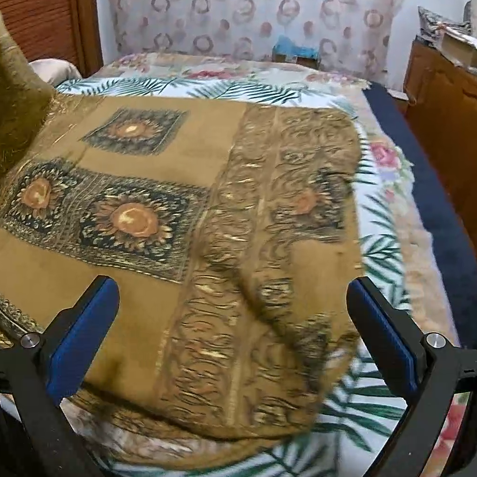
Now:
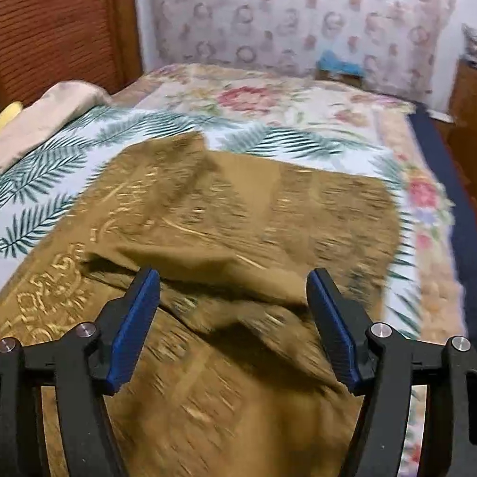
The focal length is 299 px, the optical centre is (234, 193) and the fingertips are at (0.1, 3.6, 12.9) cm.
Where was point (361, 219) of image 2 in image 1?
[322, 135]
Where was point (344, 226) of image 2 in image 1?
[307, 141]
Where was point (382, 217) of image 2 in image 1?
[342, 133]
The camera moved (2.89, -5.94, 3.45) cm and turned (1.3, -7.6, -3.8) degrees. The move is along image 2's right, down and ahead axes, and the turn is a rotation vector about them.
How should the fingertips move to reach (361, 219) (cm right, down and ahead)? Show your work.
In image 1: (322, 135)
Lens distortion: small
With the camera's turn undone = (322, 135) rotated by (-1.3, 7.6, 3.8) degrees = (370, 147)
Shift in y = 147 - 219 = -72 px
Pixels from centre = 147 - 193 = -46 px
Depth = (focal length * move down - pixels from centre * move ahead) / shift = (299 * (-5.94) - (-46) * 3.45) / (-72) = (-1776.06 - (-158.7)) / (-72) = -1617.36 / (-72) = 22.5 cm
Right of the camera ≈ 10.2 cm
Down from the camera ≈ 2.1 cm
From the fingertips = (right, down, depth) - fingertips = (10.2, 2.1, 22.5) - (0.1, 3.6, 12.9) = (10.1, -1.5, 9.6) cm
Between the fingers? no
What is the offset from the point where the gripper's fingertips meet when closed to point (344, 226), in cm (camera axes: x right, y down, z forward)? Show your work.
In image 1: (307, 141)
Lens distortion: small
With the camera's turn undone = (307, 141) rotated by (-1.3, 7.6, 3.8) degrees = (354, 152)
Shift in y = 152 - 226 = -74 px
Pixels from centre = 152 - 193 = -41 px
Depth = (focal length * move down - pixels from centre * move ahead) / shift = (299 * (-5.94) - (-41) * 3.45) / (-74) = (-1776.06 - (-141.45)) / (-74) = -1634.61 / (-74) = 22.1 cm
Right of the camera ≈ 8.6 cm
Down from the camera ≈ 2.6 cm
From the fingertips = (right, down, depth) - fingertips = (8.6, 2.6, 22.1) - (0.1, 3.6, 12.9) = (8.5, -1.0, 9.2) cm
Between the fingers? no
